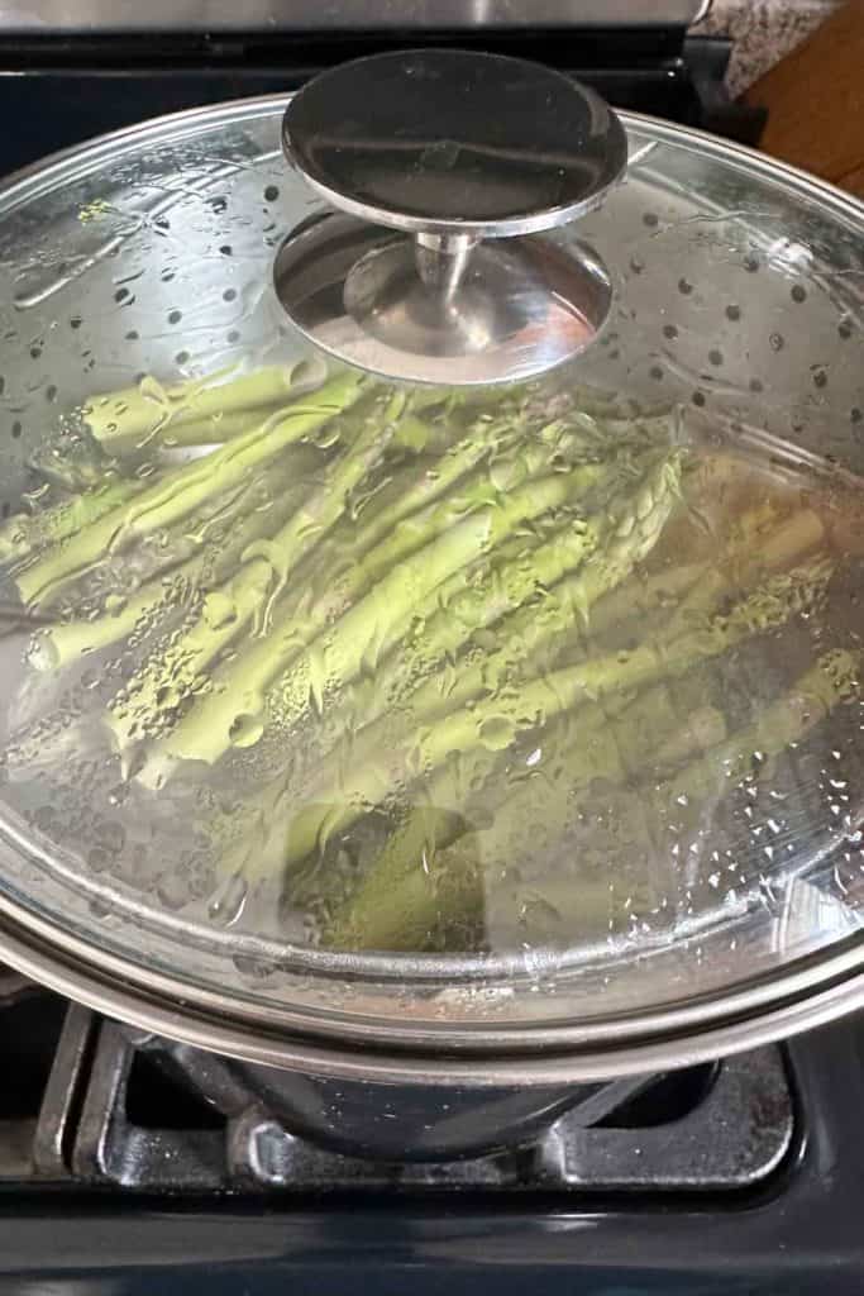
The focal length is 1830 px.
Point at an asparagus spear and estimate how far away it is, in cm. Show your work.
Pixel: (538, 708)
Edges: (262, 856), (829, 576)
Size in pixels = √((829 - 262)² + (856 - 576)²) = 632 px
Real size ≈ 12.1 cm
Distance from the camera = focal length × real size / size in pixels = 1830 × 12.1 / 632 = 35.0 cm
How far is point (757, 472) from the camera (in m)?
0.392
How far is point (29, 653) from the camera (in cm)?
35.8
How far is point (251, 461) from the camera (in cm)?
38.1
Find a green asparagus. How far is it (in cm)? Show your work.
Pixel: (184, 490)
Edges: (18, 589), (361, 381)
Size in pixels = √((361 - 18)² + (589 - 381)²) = 401 px
Real size ≈ 8.2 cm
Distance from the camera = focal length × real size / size in pixels = 1830 × 8.2 / 401 = 37.4 cm
